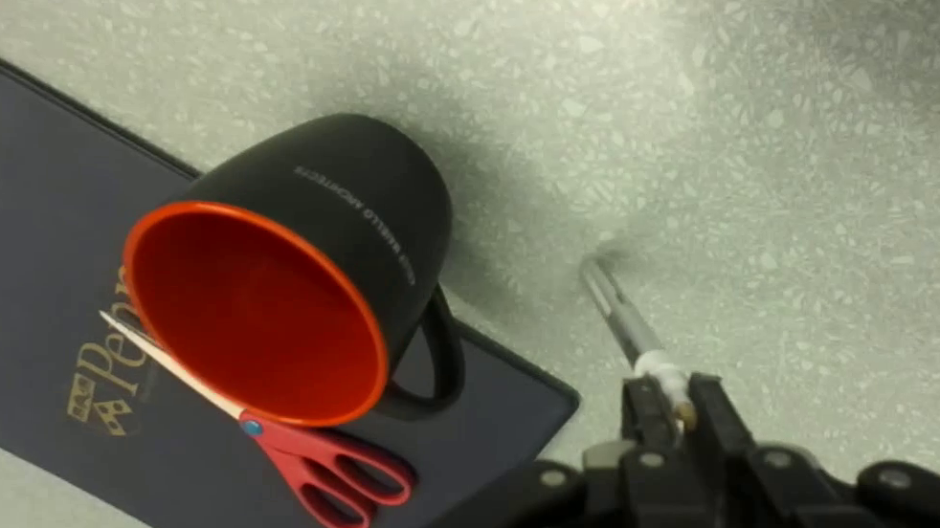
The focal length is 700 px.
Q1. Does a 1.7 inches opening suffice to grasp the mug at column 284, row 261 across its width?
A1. No

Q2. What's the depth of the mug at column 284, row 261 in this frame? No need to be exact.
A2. 28 centimeters

